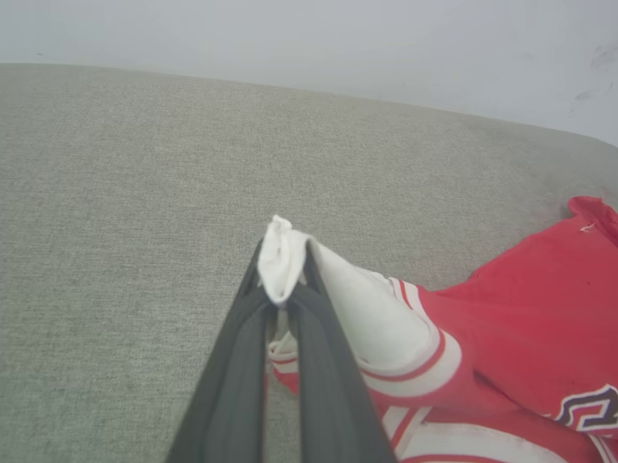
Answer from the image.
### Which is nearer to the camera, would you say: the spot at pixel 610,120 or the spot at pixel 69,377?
The spot at pixel 69,377

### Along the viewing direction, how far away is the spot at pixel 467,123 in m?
0.445 m

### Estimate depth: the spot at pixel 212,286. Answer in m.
0.194 m

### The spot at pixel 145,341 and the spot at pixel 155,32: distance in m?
0.551 m

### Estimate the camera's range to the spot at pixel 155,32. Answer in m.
0.505 m

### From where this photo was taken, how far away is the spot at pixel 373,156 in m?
0.323 m

